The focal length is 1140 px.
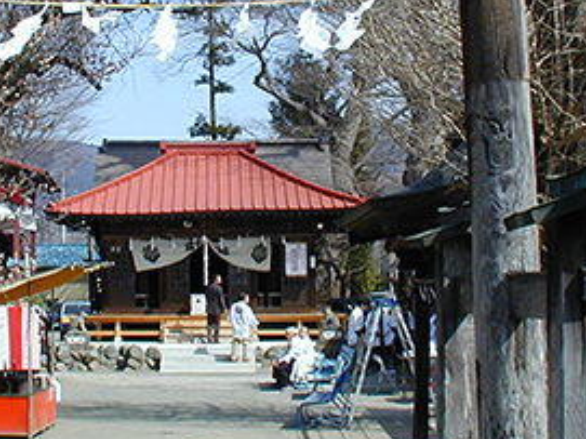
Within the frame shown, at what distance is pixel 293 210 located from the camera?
94.3 ft

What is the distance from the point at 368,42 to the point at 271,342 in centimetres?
1411

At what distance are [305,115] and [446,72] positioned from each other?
102 ft

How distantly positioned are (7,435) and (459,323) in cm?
794

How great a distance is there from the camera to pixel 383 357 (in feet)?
75.3

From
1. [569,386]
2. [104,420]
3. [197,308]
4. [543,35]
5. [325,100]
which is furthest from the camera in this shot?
[325,100]

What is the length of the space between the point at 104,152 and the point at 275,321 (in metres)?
11.6

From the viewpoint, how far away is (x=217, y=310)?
2858 centimetres

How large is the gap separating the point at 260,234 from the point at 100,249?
14.1 ft

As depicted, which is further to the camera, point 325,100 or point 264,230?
point 325,100

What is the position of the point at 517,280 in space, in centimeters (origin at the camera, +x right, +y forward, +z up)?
(121, 627, -32)

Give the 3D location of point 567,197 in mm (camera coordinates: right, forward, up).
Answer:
(1184, 5027, 97)

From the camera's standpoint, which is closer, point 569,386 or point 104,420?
point 569,386

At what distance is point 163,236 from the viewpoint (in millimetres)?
29666

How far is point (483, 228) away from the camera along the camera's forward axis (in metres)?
6.55

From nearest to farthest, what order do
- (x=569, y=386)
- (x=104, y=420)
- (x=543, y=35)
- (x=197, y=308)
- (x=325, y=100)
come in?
1. (x=569, y=386)
2. (x=543, y=35)
3. (x=104, y=420)
4. (x=197, y=308)
5. (x=325, y=100)

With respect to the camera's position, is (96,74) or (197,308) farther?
(197,308)

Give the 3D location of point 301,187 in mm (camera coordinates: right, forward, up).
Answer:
(218, 29850, 854)

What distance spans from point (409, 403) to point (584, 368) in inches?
568

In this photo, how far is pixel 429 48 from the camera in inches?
497

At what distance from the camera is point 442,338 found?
369 inches

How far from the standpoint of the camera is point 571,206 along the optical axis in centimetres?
501

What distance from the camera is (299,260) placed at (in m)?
29.8
